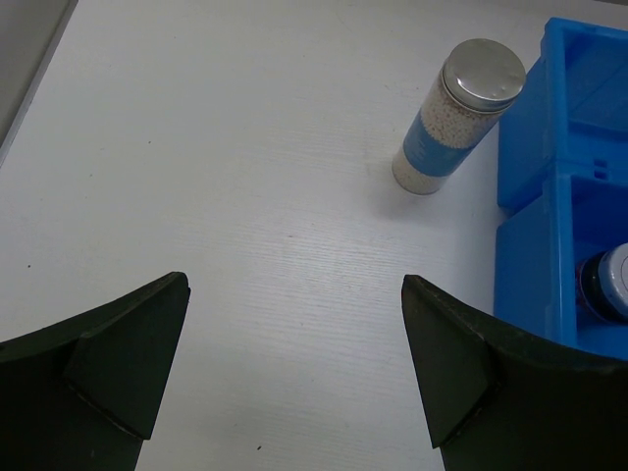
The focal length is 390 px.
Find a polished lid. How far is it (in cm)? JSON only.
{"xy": [483, 73], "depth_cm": 27.2}
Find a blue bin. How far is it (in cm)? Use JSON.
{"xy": [579, 132], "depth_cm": 43.8}
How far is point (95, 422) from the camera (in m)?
0.088
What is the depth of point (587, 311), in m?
0.312
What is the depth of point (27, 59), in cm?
46.5
